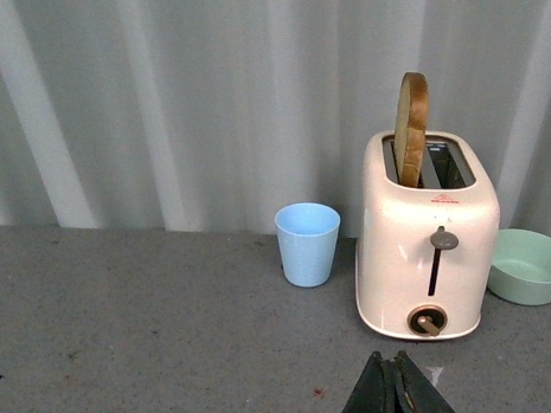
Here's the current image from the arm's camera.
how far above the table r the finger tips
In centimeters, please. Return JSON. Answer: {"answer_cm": 27.7}
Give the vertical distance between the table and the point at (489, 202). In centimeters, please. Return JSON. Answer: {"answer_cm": 16.5}
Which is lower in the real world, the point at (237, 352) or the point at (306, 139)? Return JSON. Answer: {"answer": "point at (237, 352)"}
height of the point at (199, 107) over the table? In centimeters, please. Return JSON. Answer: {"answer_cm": 17.8}
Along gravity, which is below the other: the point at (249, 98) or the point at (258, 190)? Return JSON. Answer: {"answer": "point at (258, 190)"}
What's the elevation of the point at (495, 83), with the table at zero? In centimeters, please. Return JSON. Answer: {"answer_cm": 22.3}
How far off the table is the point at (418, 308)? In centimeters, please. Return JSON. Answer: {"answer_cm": 6.0}
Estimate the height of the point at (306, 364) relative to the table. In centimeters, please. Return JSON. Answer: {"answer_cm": 0.0}
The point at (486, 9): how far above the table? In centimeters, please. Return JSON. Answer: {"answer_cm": 30.2}
